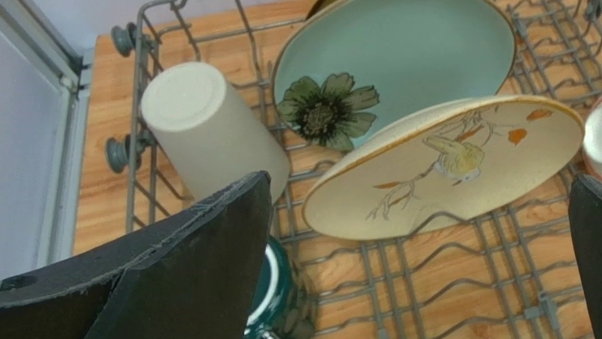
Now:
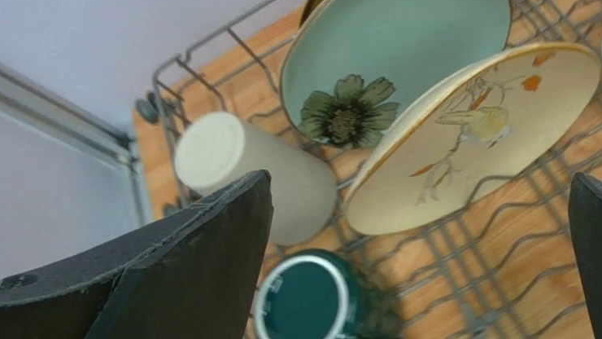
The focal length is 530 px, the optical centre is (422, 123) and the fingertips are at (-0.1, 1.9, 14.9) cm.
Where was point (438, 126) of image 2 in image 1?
[422, 146]
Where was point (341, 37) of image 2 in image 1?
[349, 35]
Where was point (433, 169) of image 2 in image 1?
[396, 188]
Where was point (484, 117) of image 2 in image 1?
[463, 153]
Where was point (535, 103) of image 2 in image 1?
[511, 156]
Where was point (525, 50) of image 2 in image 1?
[532, 99]
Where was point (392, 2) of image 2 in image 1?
[411, 18]
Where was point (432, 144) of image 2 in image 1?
[407, 162]
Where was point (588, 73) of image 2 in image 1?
[568, 144]
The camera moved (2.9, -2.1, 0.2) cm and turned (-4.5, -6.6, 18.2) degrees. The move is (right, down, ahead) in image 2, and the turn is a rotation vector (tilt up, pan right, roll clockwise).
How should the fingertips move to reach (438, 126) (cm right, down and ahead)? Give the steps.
Match in image 1: (422, 146)
Lens distortion: small
With the camera's turn undone = (422, 146) rotated by (4.5, 6.6, -18.2) degrees = (483, 94)
Shift in x = 483 − 438 = 45 px
Pixels from centre = 483 − 422 = 61 px
Depth = (focal length × move right − pixels from centre × move ahead) / shift = (530 × 2.9 − 61 × 0.2) / 45 = (1537 − 12.2) / 45 = 1524.8 / 45 = 33.9 cm
Right of the camera = (x − centre x) × depth / focal length = (438 − 422) × 33.9 / 530 = 1.0 cm
Down from the camera = (y − centre y) × depth / focal length = (126 − 123) × 33.9 / 530 = 0.2 cm
Offset = (right, down, depth) − fingertips = (1.0, 0.2, 33.9) − (-0.1, 1.9, 14.9) = (1.1, -1.7, 19.0) cm
Between the fingers? no
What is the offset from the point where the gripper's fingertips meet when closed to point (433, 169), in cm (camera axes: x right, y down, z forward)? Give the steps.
Match in image 1: (396, 188)
Lens distortion: small
With the camera's turn undone = (396, 188) rotated by (4.5, 6.6, -18.2) degrees = (471, 142)
Shift in x = 471 − 433 = 38 px
Pixels from centre = 471 − 422 = 49 px
Depth = (focal length × move right − pixels from centre × move ahead) / shift = (530 × 2.9 − 49 × 0.2) / 38 = (1537 − 9.8) / 38 = 1527.2 / 38 = 40.2 cm
Right of the camera = (x − centre x) × depth / focal length = (433 − 422) × 40.2 / 530 = 0.8 cm
Down from the camera = (y − centre y) × depth / focal length = (169 − 123) × 40.2 / 530 = 3.5 cm
Offset = (right, down, depth) − fingertips = (0.8, 3.5, 40.2) − (-0.1, 1.9, 14.9) = (0.9, 1.6, 25.3) cm
Between the fingers? no
